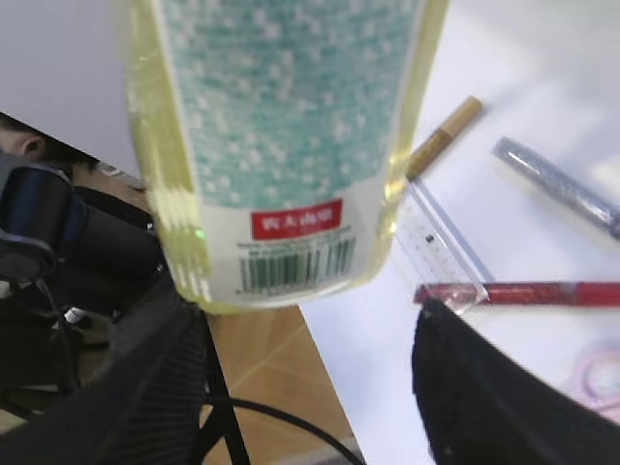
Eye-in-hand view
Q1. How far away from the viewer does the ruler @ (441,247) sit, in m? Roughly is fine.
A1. Roughly 0.34 metres.

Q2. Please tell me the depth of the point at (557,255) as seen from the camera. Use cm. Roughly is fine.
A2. Roughly 29 centimetres from the viewpoint.

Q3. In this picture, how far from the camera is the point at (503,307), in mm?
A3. It's about 294 millimetres away.

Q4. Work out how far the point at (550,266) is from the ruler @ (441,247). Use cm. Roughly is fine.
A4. About 7 centimetres apart.

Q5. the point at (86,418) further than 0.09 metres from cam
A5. No

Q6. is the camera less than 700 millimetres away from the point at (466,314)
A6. Yes

